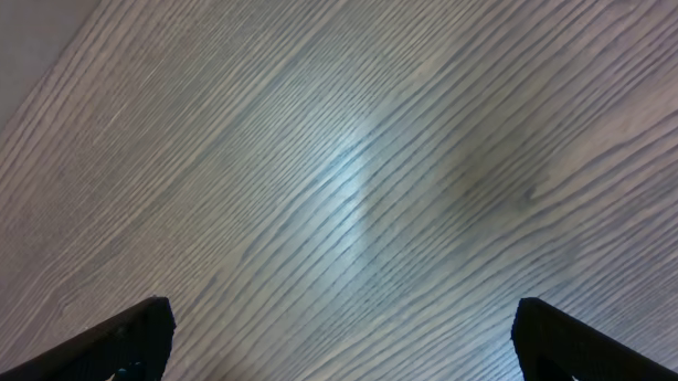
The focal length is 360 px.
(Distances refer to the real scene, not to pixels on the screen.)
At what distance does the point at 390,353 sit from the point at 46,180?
14.42 inches

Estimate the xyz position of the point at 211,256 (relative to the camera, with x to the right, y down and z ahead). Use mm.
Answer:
(-115, 60, 324)

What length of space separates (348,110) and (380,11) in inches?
3.12

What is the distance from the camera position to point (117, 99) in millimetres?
325

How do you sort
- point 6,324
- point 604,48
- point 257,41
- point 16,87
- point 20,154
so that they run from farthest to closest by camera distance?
1. point 6,324
2. point 20,154
3. point 16,87
4. point 257,41
5. point 604,48

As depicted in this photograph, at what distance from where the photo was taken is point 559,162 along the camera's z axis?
26.1 cm

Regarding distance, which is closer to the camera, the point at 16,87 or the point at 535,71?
the point at 535,71

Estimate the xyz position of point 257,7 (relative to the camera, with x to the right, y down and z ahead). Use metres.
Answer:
(-0.067, -0.151, 0.291)

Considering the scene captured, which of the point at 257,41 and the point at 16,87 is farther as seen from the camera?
the point at 16,87

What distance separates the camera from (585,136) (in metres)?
0.256

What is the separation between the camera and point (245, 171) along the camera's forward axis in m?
0.309

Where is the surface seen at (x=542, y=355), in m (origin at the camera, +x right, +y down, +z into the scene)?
(0.047, 0.038, 0.082)

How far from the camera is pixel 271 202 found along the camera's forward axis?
12.10 inches

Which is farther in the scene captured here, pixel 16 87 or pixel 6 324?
pixel 6 324

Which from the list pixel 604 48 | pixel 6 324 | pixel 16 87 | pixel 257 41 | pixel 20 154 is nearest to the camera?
pixel 604 48

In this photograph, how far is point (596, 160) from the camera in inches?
10.07

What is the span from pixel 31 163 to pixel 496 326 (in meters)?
0.455

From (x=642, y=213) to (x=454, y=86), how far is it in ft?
0.529

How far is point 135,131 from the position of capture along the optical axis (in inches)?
12.82

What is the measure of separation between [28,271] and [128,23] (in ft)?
0.895

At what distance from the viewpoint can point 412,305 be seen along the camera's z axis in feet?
0.962

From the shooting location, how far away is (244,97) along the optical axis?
30.2 centimetres

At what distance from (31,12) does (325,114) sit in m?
0.250
